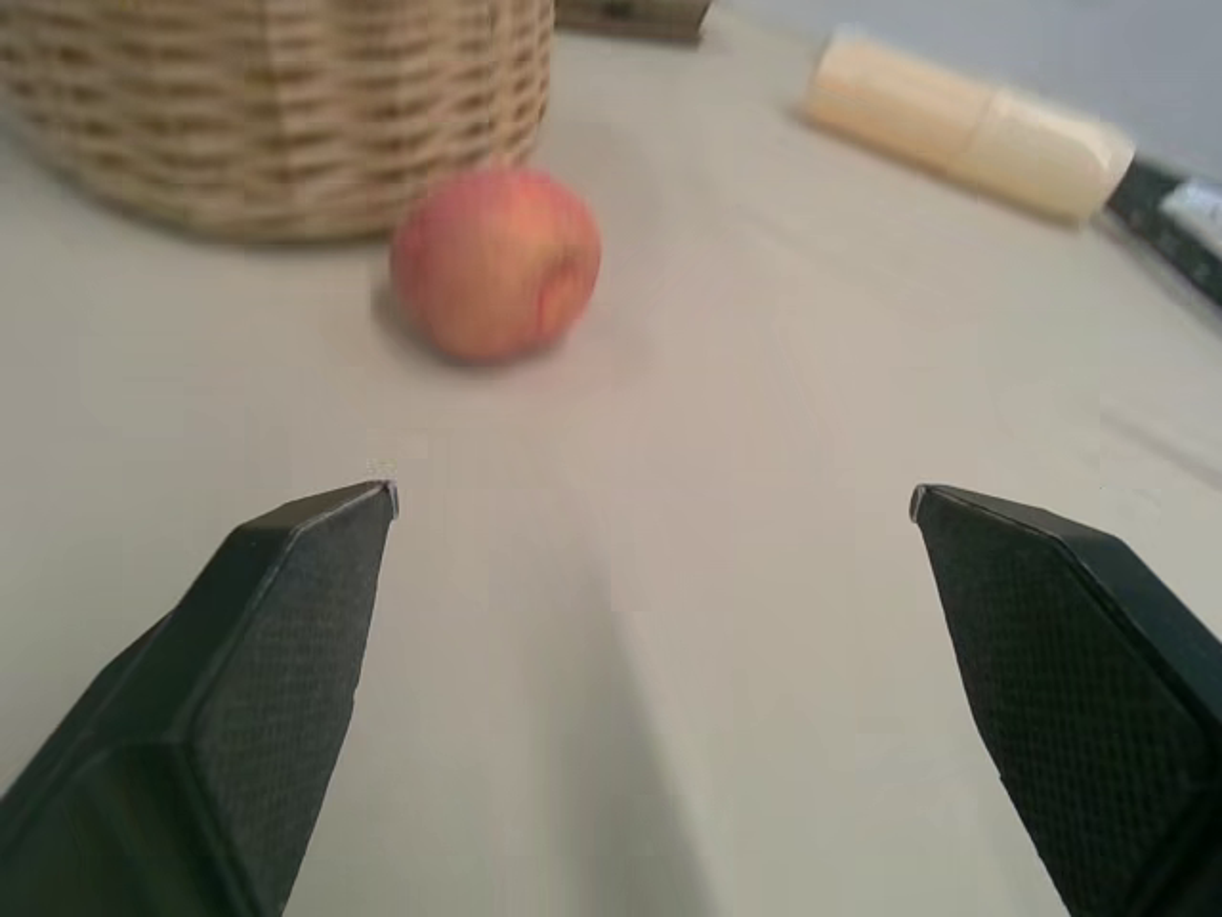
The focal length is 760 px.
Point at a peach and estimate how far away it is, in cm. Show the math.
Pixel: (497, 260)
Endpoints: (432, 342), (561, 184)
Size in pixels = √((561 - 432)² + (342 - 184)²) = 204 px
Real size ≈ 6.0 cm
Distance from the camera = focal length · real size / size in pixels = 760 · 6.0 / 204 = 22.4 cm
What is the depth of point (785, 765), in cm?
15.2
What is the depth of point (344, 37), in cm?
20.9
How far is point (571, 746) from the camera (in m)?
0.148
